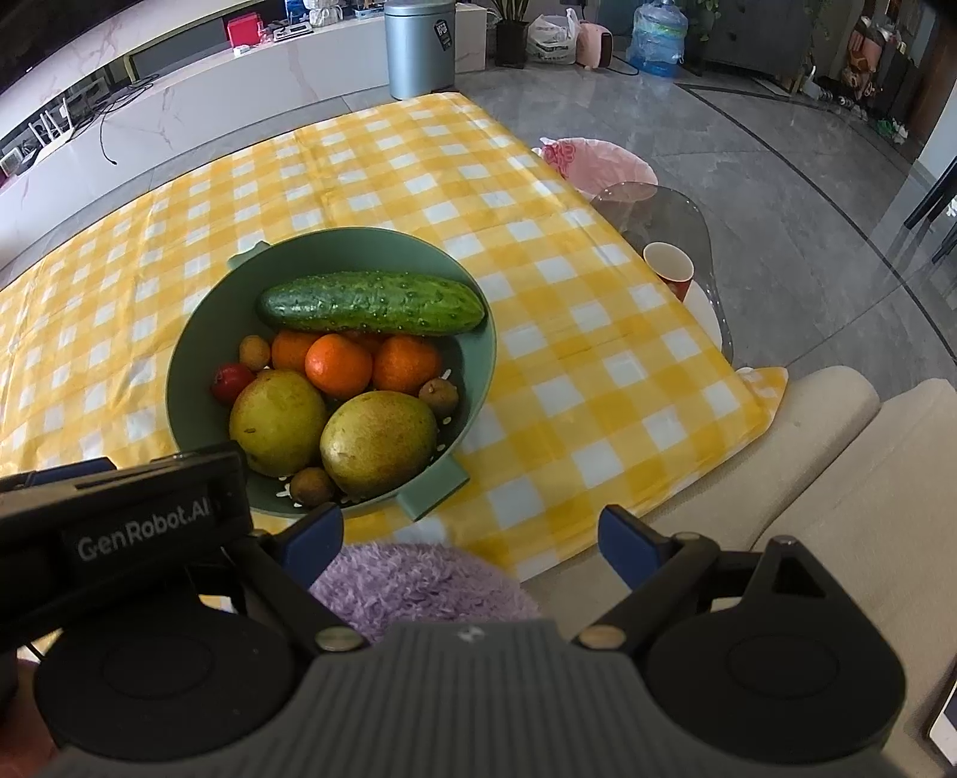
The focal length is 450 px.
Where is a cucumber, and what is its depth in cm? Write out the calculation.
Location: (377, 301)
Opposite edges: (370, 330), (372, 271)
Apparent size = sqrt((372 - 370)^2 + (330 - 271)^2) = 59 px
Real size: about 3.5 cm
Distance = focal length * real size / apparent size = 450 * 3.5 / 59 = 26.7 cm
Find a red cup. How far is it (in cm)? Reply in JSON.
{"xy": [673, 266], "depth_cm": 57.4}
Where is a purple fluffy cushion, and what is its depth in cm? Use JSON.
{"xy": [377, 584], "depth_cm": 16.8}
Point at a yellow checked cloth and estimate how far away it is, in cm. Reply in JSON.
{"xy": [613, 401], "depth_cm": 30.9}
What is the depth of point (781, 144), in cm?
144.8
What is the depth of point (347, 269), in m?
0.294
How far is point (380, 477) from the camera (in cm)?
22.9
